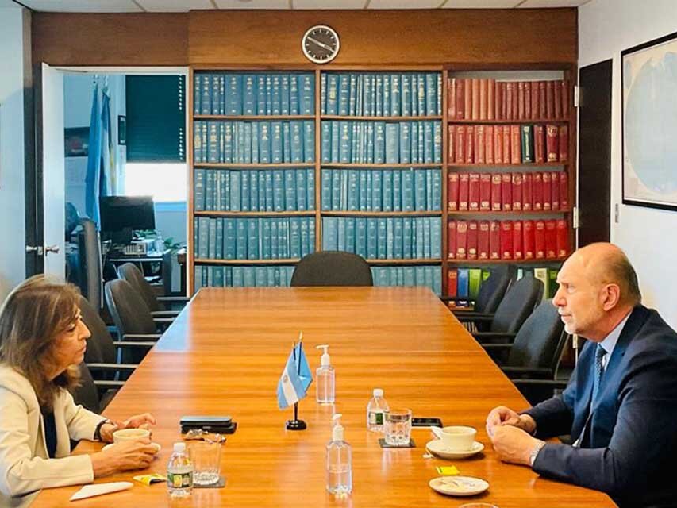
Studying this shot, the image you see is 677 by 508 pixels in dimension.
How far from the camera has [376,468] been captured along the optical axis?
238 cm

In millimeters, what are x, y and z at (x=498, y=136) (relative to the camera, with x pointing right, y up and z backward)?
(1144, 836, -7082)

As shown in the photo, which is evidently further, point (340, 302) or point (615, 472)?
point (340, 302)

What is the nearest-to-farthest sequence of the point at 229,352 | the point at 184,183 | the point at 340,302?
the point at 229,352, the point at 340,302, the point at 184,183

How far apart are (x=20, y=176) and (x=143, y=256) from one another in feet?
9.91

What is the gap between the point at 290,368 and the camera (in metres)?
2.74

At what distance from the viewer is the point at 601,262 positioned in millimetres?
2615

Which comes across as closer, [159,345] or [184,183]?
[159,345]

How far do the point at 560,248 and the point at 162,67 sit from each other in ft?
10.3

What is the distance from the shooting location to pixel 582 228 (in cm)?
698

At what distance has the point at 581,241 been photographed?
7.03 metres

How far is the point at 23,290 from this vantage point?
2.66m

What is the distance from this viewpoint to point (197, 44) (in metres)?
6.85

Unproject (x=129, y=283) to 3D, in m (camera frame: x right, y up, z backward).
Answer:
(-1.10, -0.16, -5.22)

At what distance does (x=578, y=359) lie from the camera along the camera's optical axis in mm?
2898

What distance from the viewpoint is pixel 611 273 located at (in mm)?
2603

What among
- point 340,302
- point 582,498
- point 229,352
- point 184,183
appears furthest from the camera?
point 184,183

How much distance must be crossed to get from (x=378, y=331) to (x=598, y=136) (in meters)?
2.95

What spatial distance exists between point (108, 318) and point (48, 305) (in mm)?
7115

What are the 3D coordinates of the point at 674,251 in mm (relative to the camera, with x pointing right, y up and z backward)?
(1815, 15, -5361)

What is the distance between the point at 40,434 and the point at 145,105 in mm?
9057

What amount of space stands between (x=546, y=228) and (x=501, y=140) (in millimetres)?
714

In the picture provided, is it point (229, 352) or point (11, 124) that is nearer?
point (229, 352)
